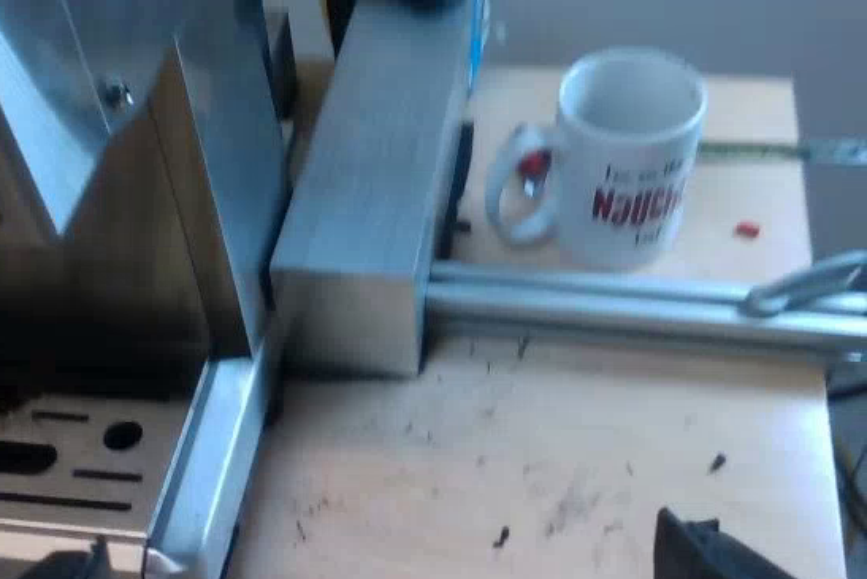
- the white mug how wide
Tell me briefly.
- Maybe 10.1 centimetres.
